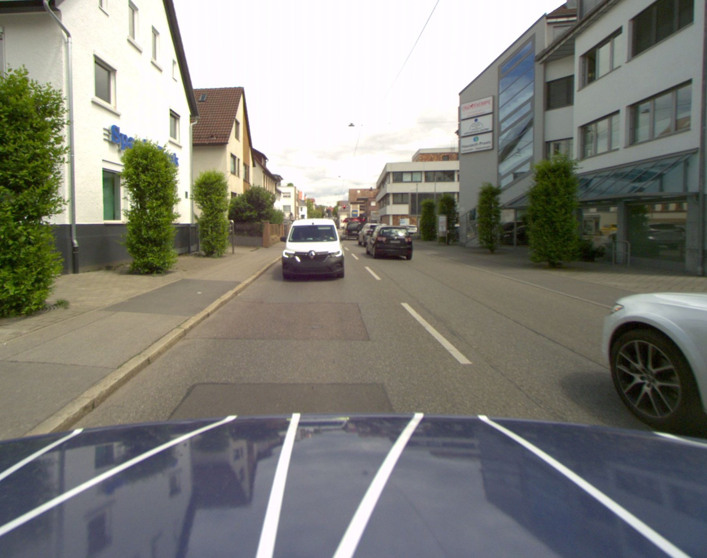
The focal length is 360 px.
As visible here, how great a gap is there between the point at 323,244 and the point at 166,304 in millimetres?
5249

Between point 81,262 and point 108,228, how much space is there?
158cm

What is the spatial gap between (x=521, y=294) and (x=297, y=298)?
5.53 m

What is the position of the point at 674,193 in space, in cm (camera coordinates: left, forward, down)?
(-1012, 1327, -287)

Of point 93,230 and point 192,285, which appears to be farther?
point 93,230

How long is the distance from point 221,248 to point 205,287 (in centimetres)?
696

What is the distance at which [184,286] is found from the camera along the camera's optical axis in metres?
8.74

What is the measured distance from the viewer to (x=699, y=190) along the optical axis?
1244cm

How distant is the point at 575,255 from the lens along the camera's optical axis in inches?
552

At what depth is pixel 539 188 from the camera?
14.4 meters

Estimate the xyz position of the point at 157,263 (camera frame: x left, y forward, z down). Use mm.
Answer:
(5505, 9385, -386)

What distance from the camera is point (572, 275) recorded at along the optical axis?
13.4 meters

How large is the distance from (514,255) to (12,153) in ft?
65.8

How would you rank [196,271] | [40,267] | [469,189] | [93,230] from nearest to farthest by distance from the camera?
[40,267] < [93,230] < [196,271] < [469,189]

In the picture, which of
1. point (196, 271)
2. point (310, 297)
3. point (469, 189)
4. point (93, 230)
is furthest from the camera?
point (469, 189)

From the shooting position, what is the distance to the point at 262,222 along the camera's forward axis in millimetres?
24386

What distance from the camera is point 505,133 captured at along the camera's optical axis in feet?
72.0

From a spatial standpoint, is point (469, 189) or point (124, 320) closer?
point (124, 320)

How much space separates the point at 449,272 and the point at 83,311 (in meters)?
11.5

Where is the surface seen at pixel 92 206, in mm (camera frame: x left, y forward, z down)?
(7571, 9248, -2037)

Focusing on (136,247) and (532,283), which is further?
(532,283)

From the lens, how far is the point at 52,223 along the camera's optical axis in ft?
16.2

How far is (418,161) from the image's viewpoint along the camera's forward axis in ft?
200
